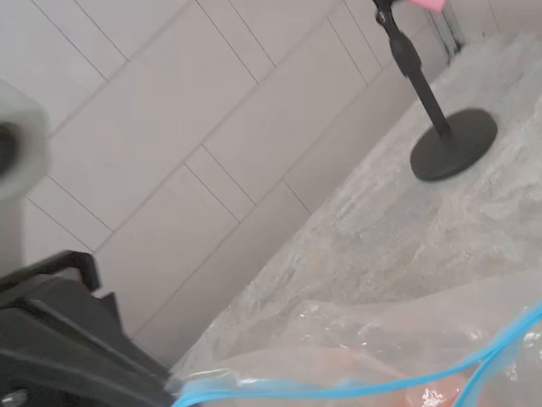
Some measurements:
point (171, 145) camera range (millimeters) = 740
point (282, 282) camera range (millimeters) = 653
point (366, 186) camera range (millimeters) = 676
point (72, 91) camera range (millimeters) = 692
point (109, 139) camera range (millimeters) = 714
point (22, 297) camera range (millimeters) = 199
